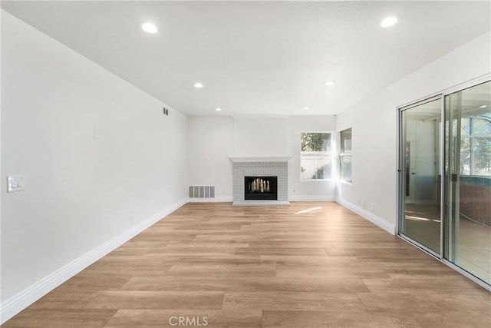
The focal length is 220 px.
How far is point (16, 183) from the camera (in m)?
1.74
